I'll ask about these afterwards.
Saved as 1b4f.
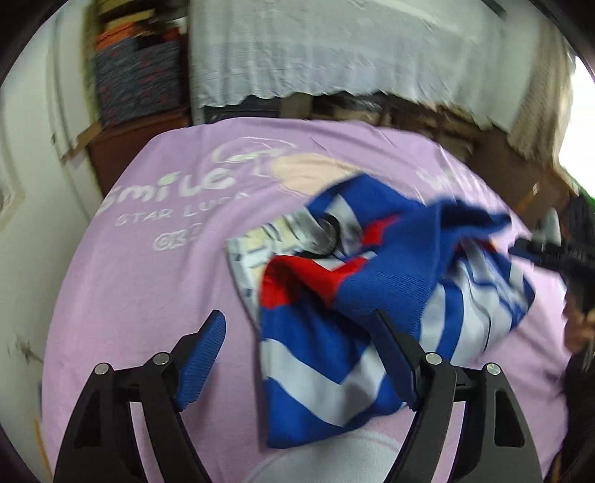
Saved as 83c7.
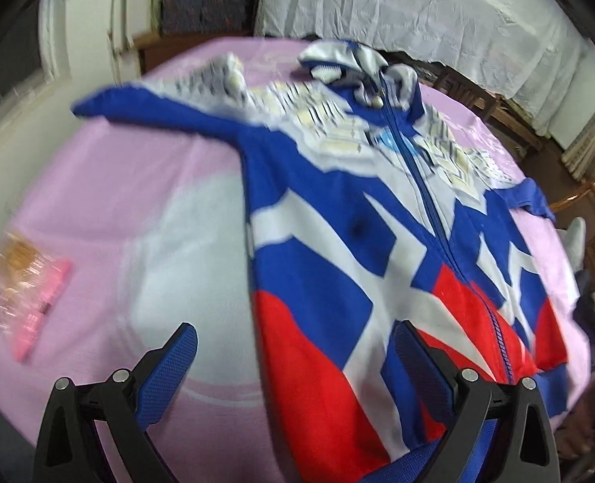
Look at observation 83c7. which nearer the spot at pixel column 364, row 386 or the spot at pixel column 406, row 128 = spot at pixel column 364, row 386
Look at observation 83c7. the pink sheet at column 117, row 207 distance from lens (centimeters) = 17.3
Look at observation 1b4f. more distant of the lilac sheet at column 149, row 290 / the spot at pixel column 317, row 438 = lilac sheet at column 149, row 290
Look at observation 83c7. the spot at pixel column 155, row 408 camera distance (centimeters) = 5.8
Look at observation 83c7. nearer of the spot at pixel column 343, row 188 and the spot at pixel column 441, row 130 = spot at pixel column 343, row 188
